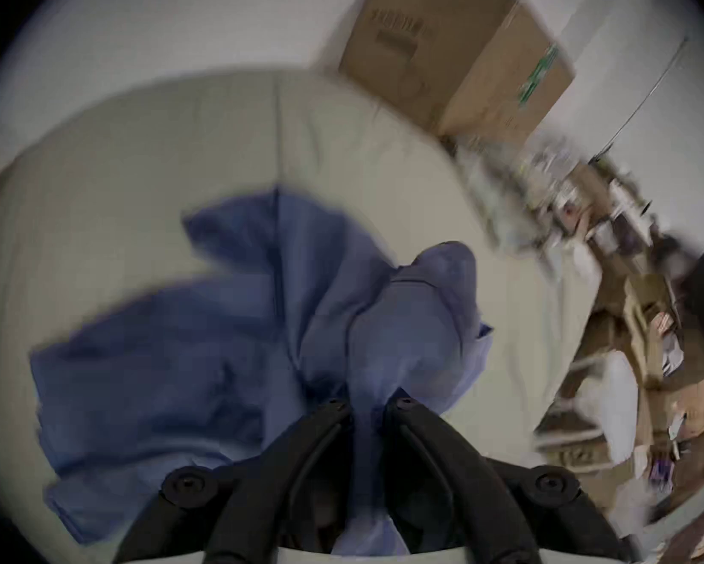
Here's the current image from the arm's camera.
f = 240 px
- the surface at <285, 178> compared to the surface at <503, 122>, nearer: the surface at <285, 178>
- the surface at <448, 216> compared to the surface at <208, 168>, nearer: the surface at <208, 168>
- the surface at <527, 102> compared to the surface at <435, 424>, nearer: the surface at <435, 424>
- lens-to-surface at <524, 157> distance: 41.7 cm
